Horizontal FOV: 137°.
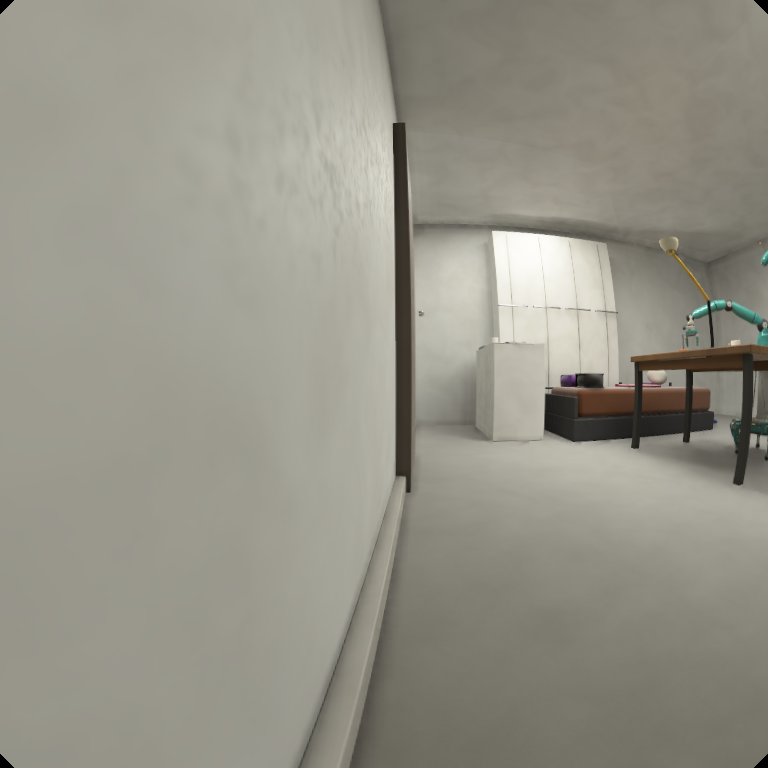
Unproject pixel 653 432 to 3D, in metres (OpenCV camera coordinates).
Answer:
(2.757, 0.496, 2.451)

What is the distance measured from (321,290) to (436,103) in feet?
8.159

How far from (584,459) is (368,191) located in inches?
87.07

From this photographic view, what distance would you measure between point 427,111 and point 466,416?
11.075ft

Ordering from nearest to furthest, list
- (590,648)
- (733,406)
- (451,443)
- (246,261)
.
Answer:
(246,261) < (590,648) < (451,443) < (733,406)

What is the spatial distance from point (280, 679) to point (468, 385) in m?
3.927

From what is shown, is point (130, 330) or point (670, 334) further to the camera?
point (670, 334)

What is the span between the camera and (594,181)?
7.962 ft

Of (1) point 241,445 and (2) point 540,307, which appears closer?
(1) point 241,445

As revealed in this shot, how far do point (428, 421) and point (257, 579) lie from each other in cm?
387.3

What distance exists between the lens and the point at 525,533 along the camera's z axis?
41.11 inches

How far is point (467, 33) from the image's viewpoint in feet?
3.476

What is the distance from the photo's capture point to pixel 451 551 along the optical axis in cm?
97.1

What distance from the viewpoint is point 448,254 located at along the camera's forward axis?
12.976 ft

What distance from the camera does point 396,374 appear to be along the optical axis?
5.174 feet

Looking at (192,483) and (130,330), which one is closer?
(130,330)

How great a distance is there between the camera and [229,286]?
0.201 m

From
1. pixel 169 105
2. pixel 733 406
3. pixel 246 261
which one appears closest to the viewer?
pixel 169 105

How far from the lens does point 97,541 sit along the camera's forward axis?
0.086 metres

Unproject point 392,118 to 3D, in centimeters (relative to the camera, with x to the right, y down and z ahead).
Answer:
(5.4, -169.1, 155.8)

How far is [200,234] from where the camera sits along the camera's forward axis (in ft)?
0.528

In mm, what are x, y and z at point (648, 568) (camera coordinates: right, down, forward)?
(818, 571, 636)

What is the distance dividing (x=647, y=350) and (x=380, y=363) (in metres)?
4.704
